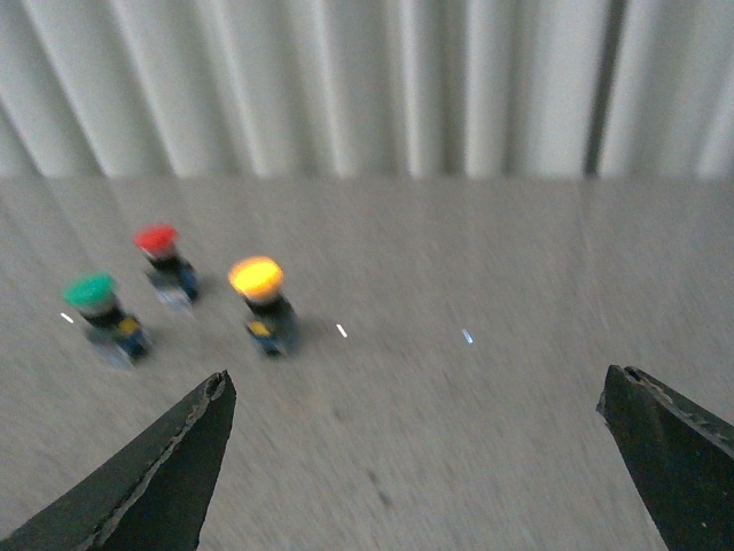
Prompt: Work out how far the gripper fingertips are from the yellow cap. Round it.
Response: 27 cm

